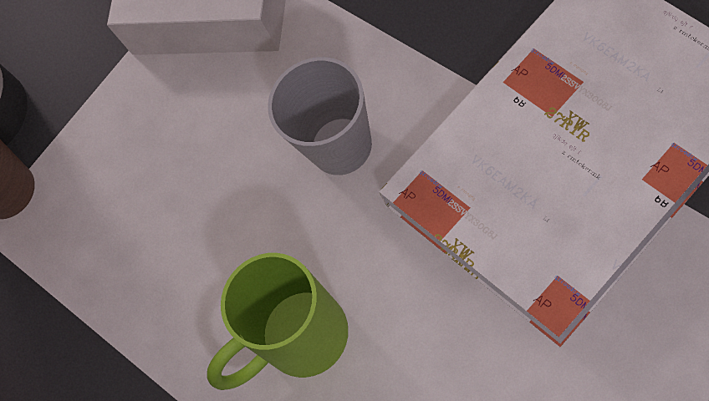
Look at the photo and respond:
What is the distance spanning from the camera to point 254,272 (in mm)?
692

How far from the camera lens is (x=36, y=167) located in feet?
2.802

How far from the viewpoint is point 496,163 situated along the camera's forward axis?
0.729 meters

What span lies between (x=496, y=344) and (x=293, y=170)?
0.213 metres

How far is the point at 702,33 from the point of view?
0.730m

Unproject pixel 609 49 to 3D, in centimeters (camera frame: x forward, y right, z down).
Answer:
(74.1, 18.8, -11.2)

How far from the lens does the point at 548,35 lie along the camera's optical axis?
0.756 m

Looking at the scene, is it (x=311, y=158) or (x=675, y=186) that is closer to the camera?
(x=675, y=186)

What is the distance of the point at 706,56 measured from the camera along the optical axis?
2.371 feet

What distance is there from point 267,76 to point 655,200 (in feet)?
1.085

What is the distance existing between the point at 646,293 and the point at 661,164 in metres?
0.091

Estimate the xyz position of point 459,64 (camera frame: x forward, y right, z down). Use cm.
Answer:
(80.3, 8.4, -10.9)

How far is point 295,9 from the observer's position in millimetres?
854

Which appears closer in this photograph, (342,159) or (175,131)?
(342,159)

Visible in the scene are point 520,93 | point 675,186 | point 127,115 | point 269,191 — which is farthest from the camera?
point 127,115

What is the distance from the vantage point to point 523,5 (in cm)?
80.9

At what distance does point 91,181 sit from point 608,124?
0.420 meters
